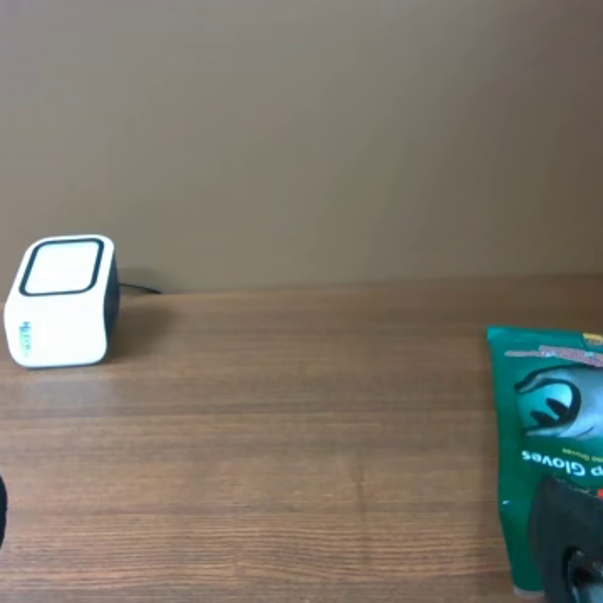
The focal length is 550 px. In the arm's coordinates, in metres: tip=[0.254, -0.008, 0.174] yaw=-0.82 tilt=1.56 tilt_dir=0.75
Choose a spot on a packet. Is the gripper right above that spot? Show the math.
Packet: at (595, 424)
Going straight down, the gripper lands: below the picture
Error right in the picture ≈ 0.214 m
Error up in the picture ≈ 0.228 m
Picture right, in the arm's axes = (cos(yaw), sin(yaw)) = (cos(-0.82), sin(-0.82)) = (0.682, -0.731)
Picture up, in the arm's axes = (-sin(yaw), cos(yaw)) = (0.731, 0.682)
Move = error right × picture right + error up × picture up = 0.214 × (0.682, -0.731) + 0.228 × (0.731, 0.682) = (0.313, -0.001) m
Target = tip + move = (0.254, -0.008) + (0.313, -0.001) = (0.567, -0.009) m
Length of the move = √(0.313² + (-0.001)²) = 0.313 m
Lined up (within 0.02 m)? 0.313 ≥ 0.02, so no
